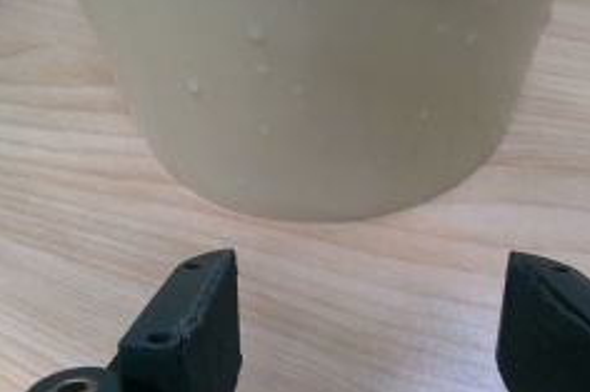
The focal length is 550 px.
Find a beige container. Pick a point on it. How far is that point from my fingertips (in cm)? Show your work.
Where the fingertips would meet: at (369, 306), depth ≈ 11.2 cm
Beige container: at (321, 86), depth ≈ 12.1 cm
Ahead = object depth - fingertip depth = 12.1 - 11.2 = 0.9 cm
Right of the fingertips ≈ -1.0 cm
Down from the fingertips ≈ -4.8 cm
Distance = √(ahead² + right² + down²) = √(0.9² + (-1.0)² + (-4.8)²) = 5.0 cm
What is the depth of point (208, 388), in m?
0.08
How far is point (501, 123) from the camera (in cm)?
16.6
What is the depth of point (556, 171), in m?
0.17
